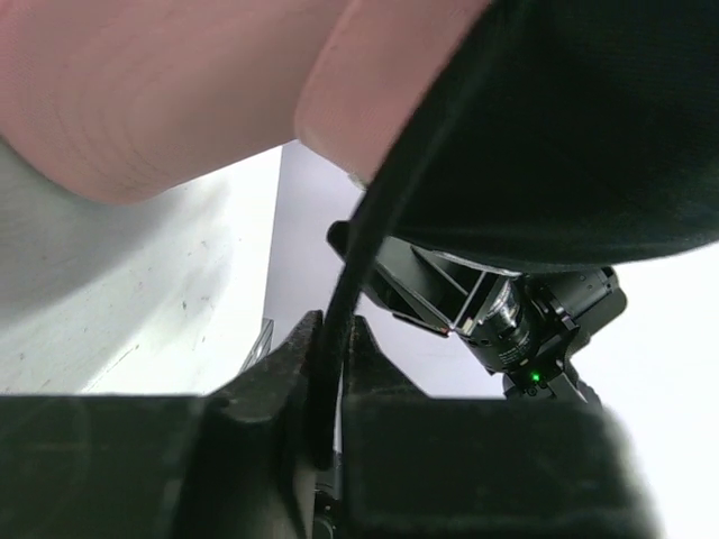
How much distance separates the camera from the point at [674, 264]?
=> 60.2 centimetres.
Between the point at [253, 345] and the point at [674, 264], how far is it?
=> 58.2 centimetres.
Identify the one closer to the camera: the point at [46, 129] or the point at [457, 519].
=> The point at [457, 519].
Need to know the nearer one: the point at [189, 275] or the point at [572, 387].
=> The point at [189, 275].
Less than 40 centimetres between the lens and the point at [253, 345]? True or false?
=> False.
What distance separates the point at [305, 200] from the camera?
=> 59.8 centimetres.
